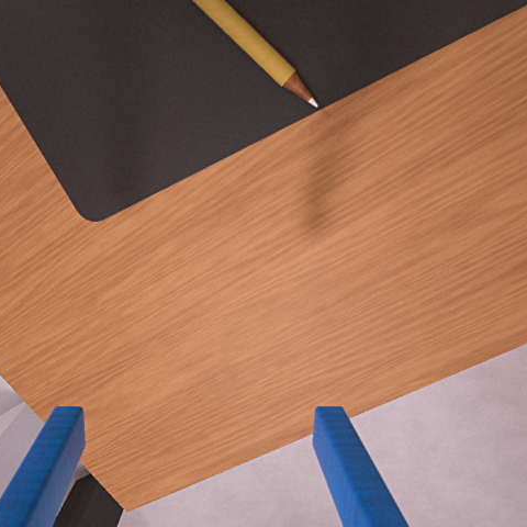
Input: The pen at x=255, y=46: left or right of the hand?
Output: right
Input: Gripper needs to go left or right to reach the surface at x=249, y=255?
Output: right
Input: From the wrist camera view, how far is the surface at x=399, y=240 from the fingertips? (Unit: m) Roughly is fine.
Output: 0.13 m
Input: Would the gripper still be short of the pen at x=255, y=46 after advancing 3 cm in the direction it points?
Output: yes
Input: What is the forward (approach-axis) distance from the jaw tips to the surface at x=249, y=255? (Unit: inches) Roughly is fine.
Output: 3 in
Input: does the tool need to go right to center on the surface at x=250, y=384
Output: yes
